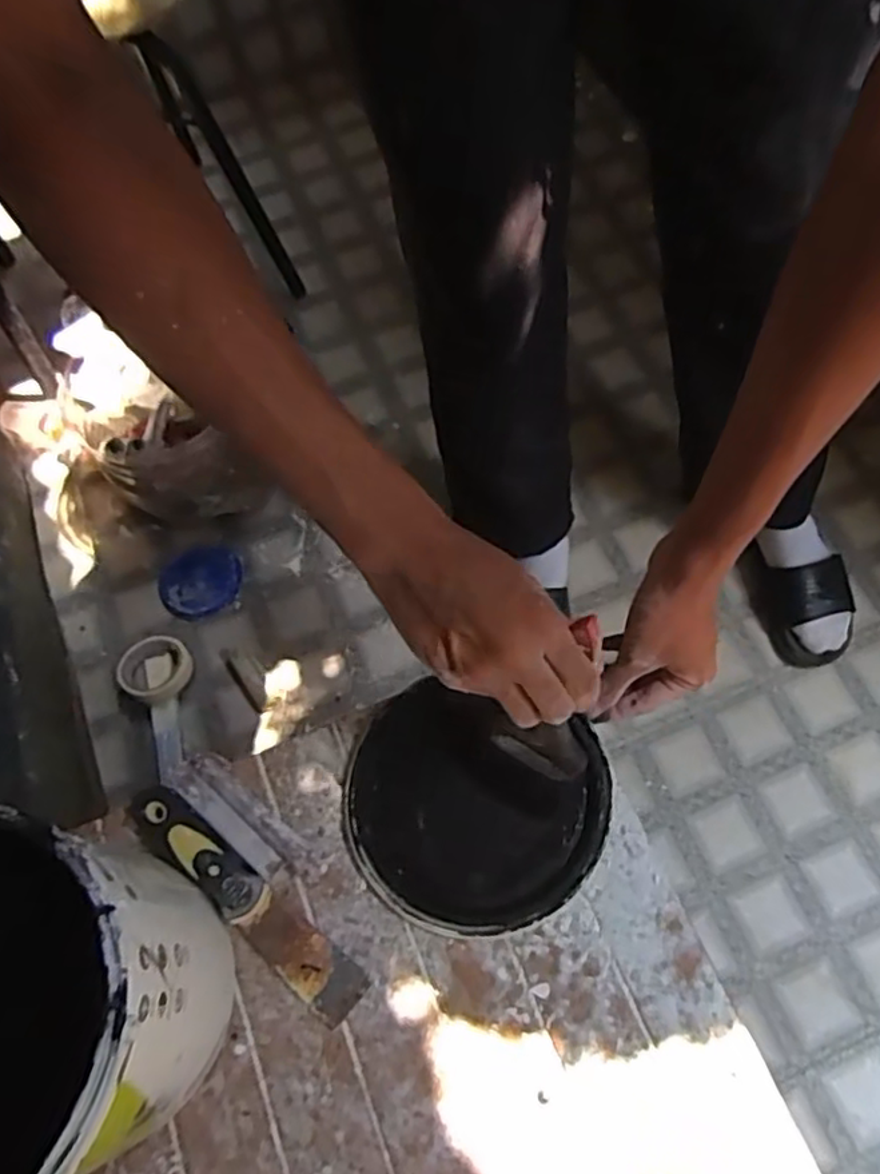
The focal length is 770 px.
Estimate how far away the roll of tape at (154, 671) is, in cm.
103.0
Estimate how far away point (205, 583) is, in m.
1.101
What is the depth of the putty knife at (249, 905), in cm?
49.5
